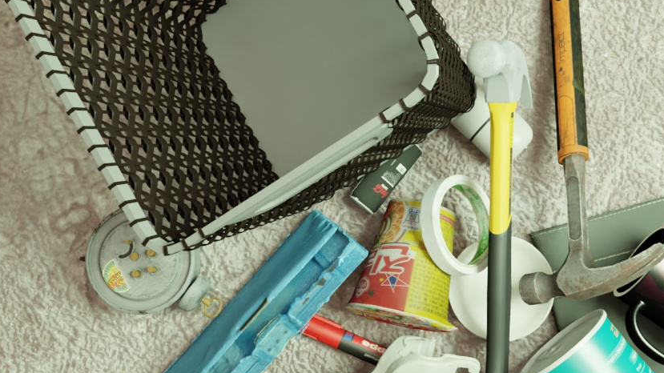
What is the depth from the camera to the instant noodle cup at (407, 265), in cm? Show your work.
Edge pixels: (401, 199), (401, 326)
True size across the view ≈ 12.1 cm
Size in pixels = 326 − 199 = 127 px
Focal length ≈ 730 px
Distance from the camera = focal length × true size ÷ size in pixels = 730 × 12.1 ÷ 127 = 69.6 cm
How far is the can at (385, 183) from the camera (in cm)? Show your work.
Edge pixels: (415, 144), (362, 209)
True size across the view ≈ 8.3 cm
Size in pixels = √((415 − 362)² + (209 − 144)²) = 84 px
Distance from the camera = focal length × true size ÷ size in pixels = 730 × 8.3 ÷ 84 = 72.1 cm
